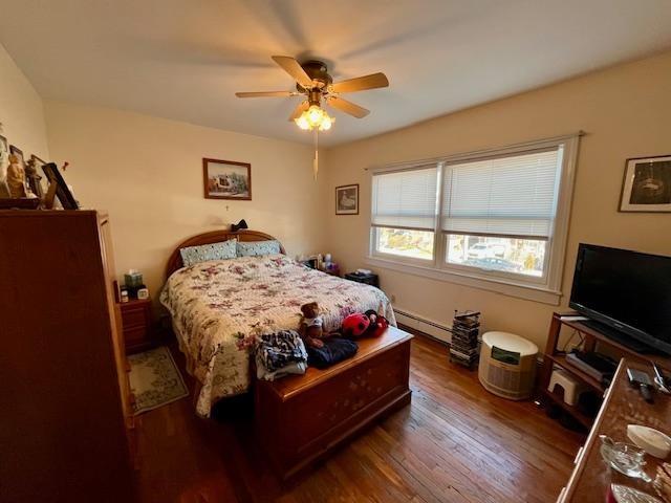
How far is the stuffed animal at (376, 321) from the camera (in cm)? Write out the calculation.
Edge pixels: (373, 309), (373, 336)
Real size: about 22.2 cm
Size in the image = 336 - 309 = 27 px
Focal length: about 270 px
Distance = focal length * real size / size in the image = 270 * 22.2 / 27 = 222.0 cm
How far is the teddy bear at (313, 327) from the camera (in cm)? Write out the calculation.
Edge pixels: (310, 301), (317, 348)
Real size: about 34.4 cm
Size in the image = sqrt((317 - 310)^2 + (348 - 301)^2) = 48 px
Distance = focal length * real size / size in the image = 270 * 34.4 / 48 = 193.5 cm
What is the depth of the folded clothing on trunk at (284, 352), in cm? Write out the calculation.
Edge pixels: (253, 354), (308, 354)
Real size: about 32.2 cm
Size in the image = 308 - 253 = 55 px
Distance = focal length * real size / size in the image = 270 * 32.2 / 55 = 158.1 cm
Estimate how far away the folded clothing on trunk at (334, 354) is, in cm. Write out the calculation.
Edge pixels: (307, 361), (356, 342)
Real size: about 34.1 cm
Size in the image = sqrt((356 - 307)^2 + (361 - 342)^2) = 53 px
Distance = focal length * real size / size in the image = 270 * 34.1 / 53 = 173.7 cm
